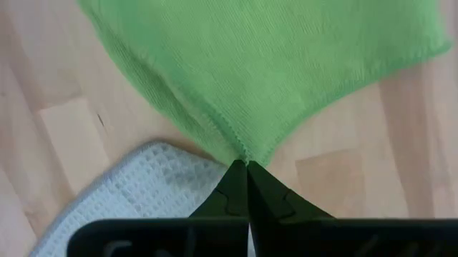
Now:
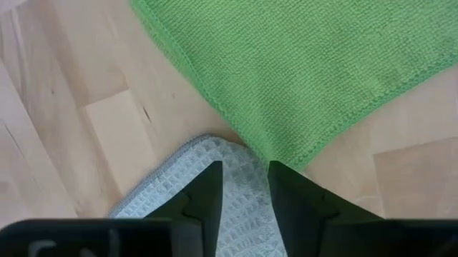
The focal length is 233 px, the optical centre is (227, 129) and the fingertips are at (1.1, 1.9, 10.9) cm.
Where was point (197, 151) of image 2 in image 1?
[146, 155]
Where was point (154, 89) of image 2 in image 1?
[107, 97]
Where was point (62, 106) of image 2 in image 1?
[14, 110]
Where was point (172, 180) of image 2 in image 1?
[124, 181]
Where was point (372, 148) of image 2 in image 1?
[295, 155]
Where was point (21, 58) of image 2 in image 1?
out of view
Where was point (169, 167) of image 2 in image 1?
[121, 169]
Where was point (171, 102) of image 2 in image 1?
[123, 110]
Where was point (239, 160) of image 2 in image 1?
[182, 164]
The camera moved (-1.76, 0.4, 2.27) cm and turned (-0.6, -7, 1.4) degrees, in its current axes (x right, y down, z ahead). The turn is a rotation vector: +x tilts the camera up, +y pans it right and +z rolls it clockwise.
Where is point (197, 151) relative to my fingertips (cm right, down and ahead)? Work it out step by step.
Match in image 1: (146, 155)
Lens distortion: small
With the camera's turn undone = (146, 155) rotated by (0.6, 7, -1.4) degrees = (177, 153)
Shift in x = 177 − 197 = -20 px
Pixels from centre = 177 − 227 = -50 px
Depth = (focal length × move right − pixels from centre × move ahead) ÷ shift = (233 × (-1.76) − (-50) × 2.27) ÷ (-20) = (-410.08 − (-113.5)) ÷ (-20) = -296.58 ÷ (-20) = 14.8 cm
Right of the camera = (x − centre x) × depth ÷ focal length = (197 − 227) × 14.8 ÷ 233 = -1.9 cm
Down from the camera = (y − centre y) × depth ÷ focal length = (151 − 129) × 14.8 ÷ 233 = 1.4 cm
From the fingertips = (right, down, depth) − fingertips = (-1.9, 1.4, 14.8) − (1.1, 1.9, 10.9) = (-3.0, -0.5, 3.9) cm
Between the fingers? no
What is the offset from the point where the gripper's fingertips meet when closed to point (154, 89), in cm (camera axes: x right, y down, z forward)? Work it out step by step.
Match in image 1: (107, 97)
Lens distortion: small
With the camera's turn undone = (107, 97) rotated by (0.6, 7, -1.4) degrees = (140, 99)
Shift in x = 140 − 154 = -14 px
Pixels from centre = 140 − 227 = -87 px
Depth = (focal length × move right − pixels from centre × move ahead) ÷ shift = (233 × (-1.76) − (-87) × 2.27) ÷ (-14) = (-410.08 − (-197.49)) ÷ (-14) = -212.59 ÷ (-14) = 15.2 cm
Right of the camera = (x − centre x) × depth ÷ focal length = (154 − 227) × 15.2 ÷ 233 = -4.8 cm
Down from the camera = (y − centre y) × depth ÷ focal length = (89 − 129) × 15.2 ÷ 233 = -2.6 cm
From the fingertips = (right, down, depth) − fingertips = (-4.8, -2.6, 15.2) − (1.1, 1.9, 10.9) = (-5.9, -4.5, 4.3) cm
Between the fingers? no
